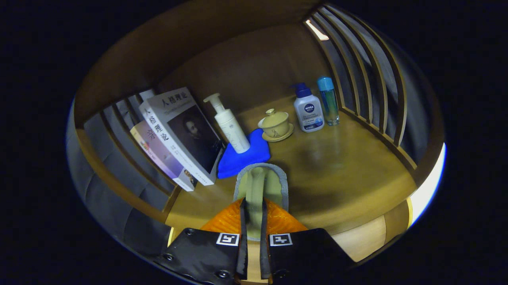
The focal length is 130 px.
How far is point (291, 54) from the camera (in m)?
0.255
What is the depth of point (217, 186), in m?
0.278
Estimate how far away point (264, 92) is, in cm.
33.5
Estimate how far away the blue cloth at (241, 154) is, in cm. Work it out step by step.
Real size ≈ 13.2 cm
Edges: (218, 165), (267, 142)
Size in pixels = √((267 - 218)² + (165 - 142)²) = 54 px
Depth = focal length · real size / size in pixels = 130 · 13.2 / 54 = 31.8 cm
